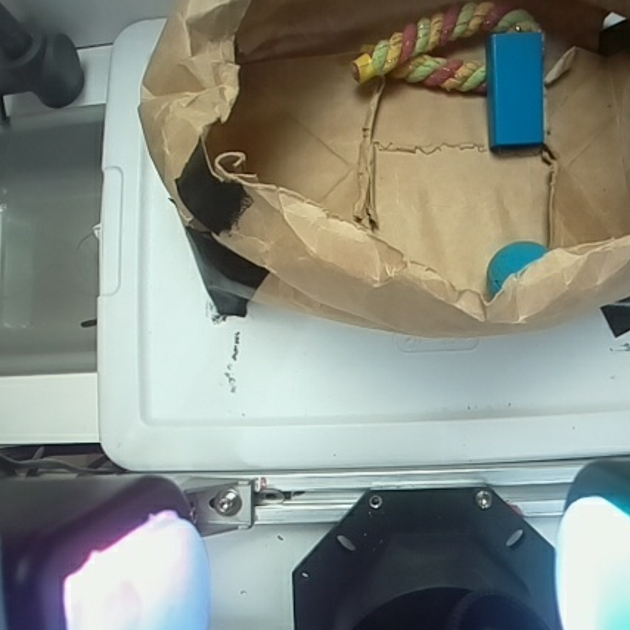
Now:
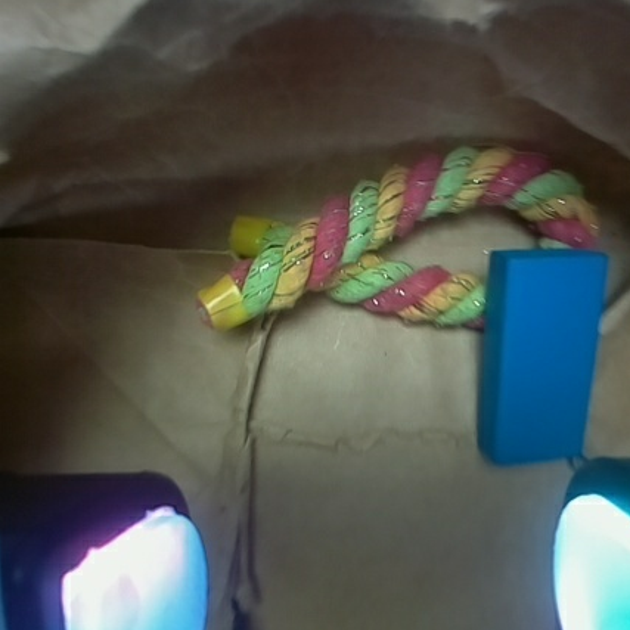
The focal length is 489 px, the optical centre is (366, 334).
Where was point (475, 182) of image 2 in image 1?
[477, 15]
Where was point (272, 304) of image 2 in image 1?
[384, 66]
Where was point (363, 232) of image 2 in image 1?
[424, 35]
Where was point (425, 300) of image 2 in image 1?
[457, 72]
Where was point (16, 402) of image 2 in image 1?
[255, 137]
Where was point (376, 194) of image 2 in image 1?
[430, 20]
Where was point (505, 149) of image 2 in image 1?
[491, 2]
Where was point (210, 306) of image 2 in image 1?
[358, 62]
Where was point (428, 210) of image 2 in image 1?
[455, 31]
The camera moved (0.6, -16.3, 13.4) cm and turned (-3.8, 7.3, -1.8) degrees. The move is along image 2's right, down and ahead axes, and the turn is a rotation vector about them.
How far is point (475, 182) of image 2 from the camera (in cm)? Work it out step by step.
Same point in image 1: (477, 15)
Lens distortion: too large to triangulate
Estimated depth ~ 13.9 cm
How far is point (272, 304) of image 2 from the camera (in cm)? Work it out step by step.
Same point in image 1: (384, 66)
Lens distortion: too large to triangulate
Estimated depth ~ 12.5 cm
